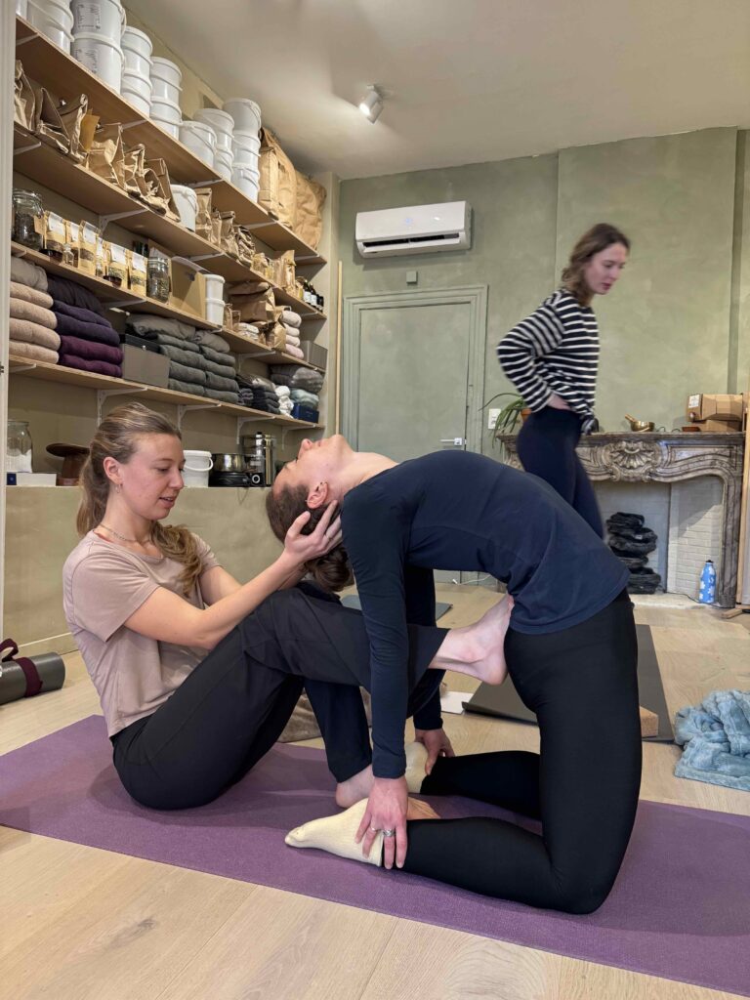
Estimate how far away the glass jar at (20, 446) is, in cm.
268.0
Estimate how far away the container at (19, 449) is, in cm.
268.0
